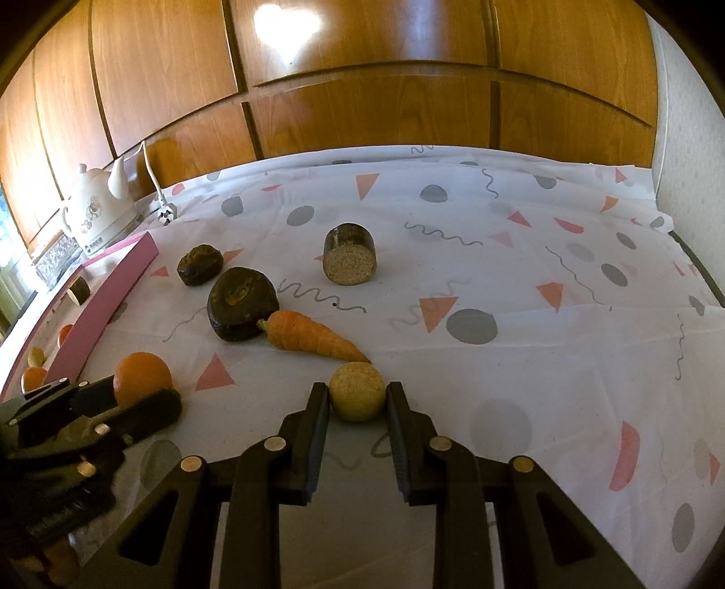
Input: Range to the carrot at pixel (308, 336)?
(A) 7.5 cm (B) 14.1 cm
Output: B
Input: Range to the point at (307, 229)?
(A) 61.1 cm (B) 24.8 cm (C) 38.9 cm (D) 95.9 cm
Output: B
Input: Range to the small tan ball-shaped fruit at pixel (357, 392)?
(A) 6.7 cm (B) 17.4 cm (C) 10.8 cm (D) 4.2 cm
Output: C
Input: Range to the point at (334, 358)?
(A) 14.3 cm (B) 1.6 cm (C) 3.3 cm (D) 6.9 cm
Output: A
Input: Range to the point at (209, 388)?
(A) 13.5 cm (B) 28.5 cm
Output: A
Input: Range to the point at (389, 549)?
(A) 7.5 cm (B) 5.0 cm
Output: A
